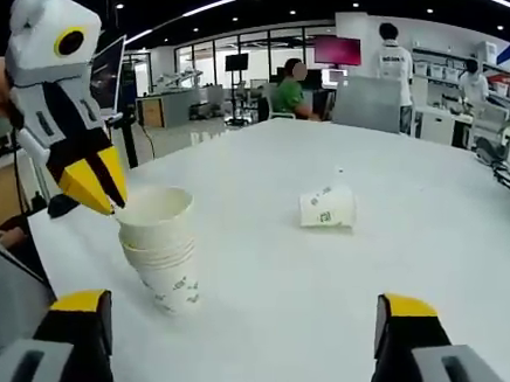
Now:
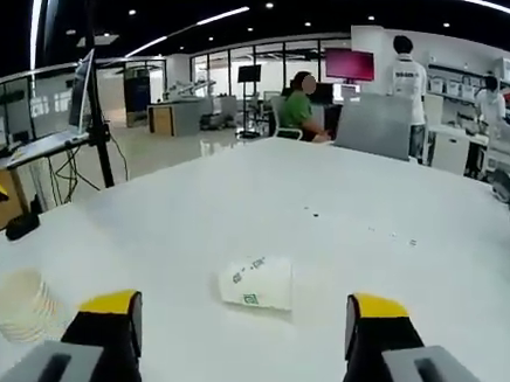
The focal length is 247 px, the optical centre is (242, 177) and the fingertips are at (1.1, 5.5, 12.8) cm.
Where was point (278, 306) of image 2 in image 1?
[346, 222]
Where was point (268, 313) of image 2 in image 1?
[335, 231]
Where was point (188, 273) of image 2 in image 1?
[261, 214]
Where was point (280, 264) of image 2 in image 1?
[343, 190]
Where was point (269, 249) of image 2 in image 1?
[327, 183]
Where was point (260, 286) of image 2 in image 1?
[332, 205]
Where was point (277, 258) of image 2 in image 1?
[340, 185]
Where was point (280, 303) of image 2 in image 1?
[347, 219]
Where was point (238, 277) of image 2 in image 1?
[315, 200]
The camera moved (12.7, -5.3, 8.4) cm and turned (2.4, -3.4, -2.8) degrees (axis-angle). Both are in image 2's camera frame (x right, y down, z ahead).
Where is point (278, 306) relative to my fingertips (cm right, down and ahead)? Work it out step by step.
Match in image 1: (346, 222)
Lens distortion: too large to triangulate
Depth ≈ 23.9 cm
Right of the camera ≈ 3.9 cm
Down from the camera ≈ 14.0 cm
Offset = (right, down, depth) - fingertips = (3.9, 14.0, 23.9) - (1.1, 5.5, 12.8) = (2.8, 8.5, 11.1) cm
If I closed now, would that point be between the fingertips? no
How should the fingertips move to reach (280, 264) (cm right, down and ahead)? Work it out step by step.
Match in image 1: (343, 190)
Lens distortion: too large to triangulate
Depth ≈ 24.7 cm
Right of the camera ≈ 4.0 cm
Down from the camera ≈ 9.2 cm
Offset = (right, down, depth) - fingertips = (4.0, 9.2, 24.7) - (1.1, 5.5, 12.8) = (2.9, 3.7, 11.9) cm
If I closed now, would that point be between the fingertips? no
